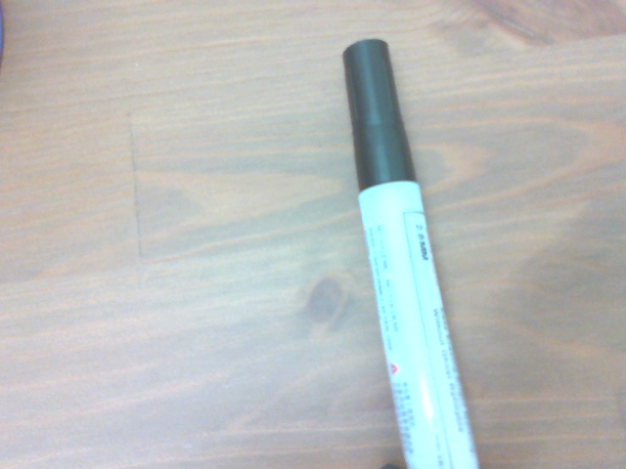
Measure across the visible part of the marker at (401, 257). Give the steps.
Actual size ~ 1.5 cm
Edge pixels: (371, 264), (431, 252)
Apparent size = sqrt((431 - 371)**2 + (264 - 252)**2) = 61 px
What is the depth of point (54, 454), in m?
0.153
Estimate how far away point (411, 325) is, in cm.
13.8
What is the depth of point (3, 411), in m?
0.156
